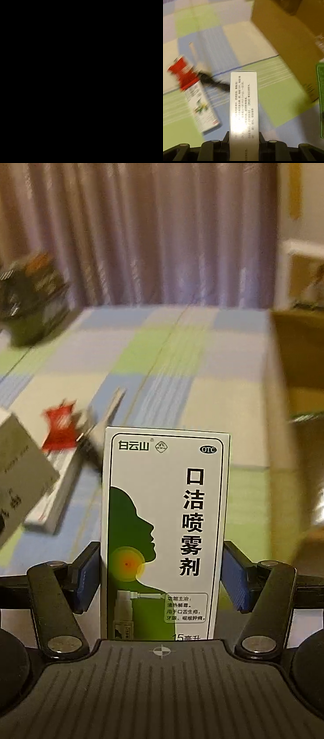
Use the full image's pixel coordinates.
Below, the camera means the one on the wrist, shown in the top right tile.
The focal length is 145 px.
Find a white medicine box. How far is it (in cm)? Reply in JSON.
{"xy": [243, 112], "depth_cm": 12.1}
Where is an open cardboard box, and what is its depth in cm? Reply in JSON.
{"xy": [301, 40], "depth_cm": 28.1}
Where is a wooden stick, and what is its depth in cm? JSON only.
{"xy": [193, 51], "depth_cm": 36.2}
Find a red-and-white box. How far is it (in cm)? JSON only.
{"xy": [194, 92], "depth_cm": 28.9}
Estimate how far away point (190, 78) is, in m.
0.291
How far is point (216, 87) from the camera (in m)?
0.328
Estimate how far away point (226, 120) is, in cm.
30.0
